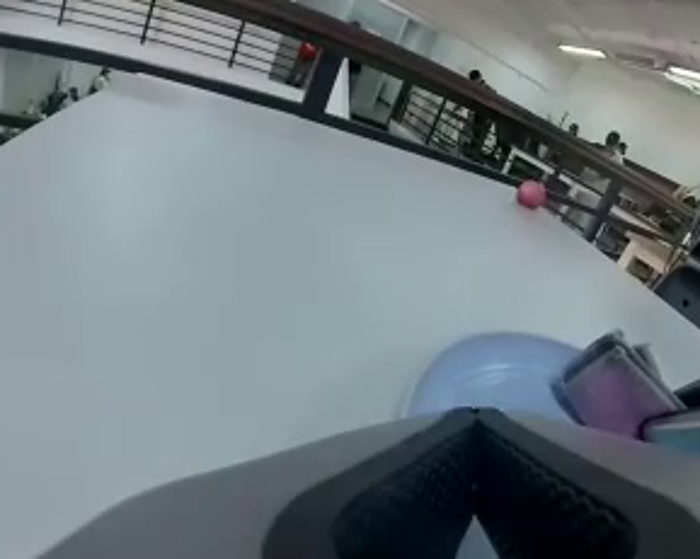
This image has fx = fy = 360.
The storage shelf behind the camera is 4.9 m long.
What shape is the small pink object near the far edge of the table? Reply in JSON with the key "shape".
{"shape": "sphere"}
how far between the spot near (609, 385) and the plate near (497, 376)
Measure in cm. No need to be exact.
8 centimetres.
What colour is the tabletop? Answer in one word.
White
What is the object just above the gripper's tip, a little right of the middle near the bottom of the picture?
A light-blue plate
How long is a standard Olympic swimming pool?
A standard Olympic swimming pool is 50 metres long.
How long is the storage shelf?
The storage shelf is 4.9 m long.
